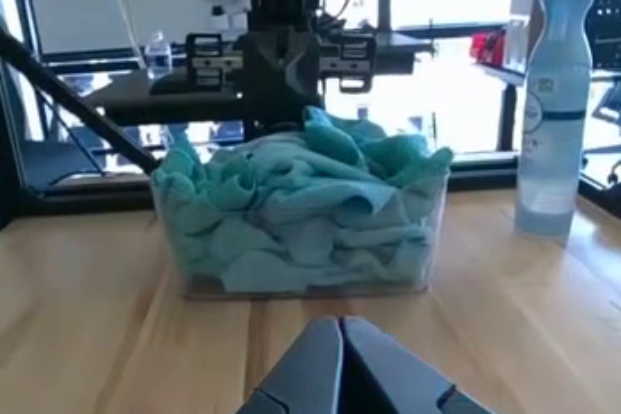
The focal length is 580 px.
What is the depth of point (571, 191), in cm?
58.6
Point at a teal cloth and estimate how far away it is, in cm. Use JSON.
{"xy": [304, 213], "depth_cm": 47.2}
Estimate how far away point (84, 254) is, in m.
0.634
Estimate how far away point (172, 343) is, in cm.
45.4
